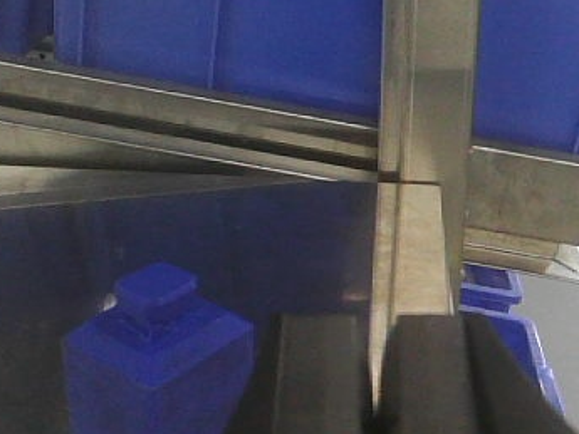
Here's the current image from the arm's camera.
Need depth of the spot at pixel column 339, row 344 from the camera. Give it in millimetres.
It's 107 millimetres away.
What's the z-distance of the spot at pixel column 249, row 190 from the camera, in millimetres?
Close to 564 millimetres.
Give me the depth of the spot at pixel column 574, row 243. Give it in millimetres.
The spot at pixel column 574, row 243 sits about 623 millimetres away.
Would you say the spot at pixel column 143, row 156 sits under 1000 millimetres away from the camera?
yes
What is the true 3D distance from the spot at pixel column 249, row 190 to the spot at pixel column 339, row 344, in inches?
Close to 18.1 inches.
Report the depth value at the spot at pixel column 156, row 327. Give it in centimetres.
About 27.6 centimetres from the camera.
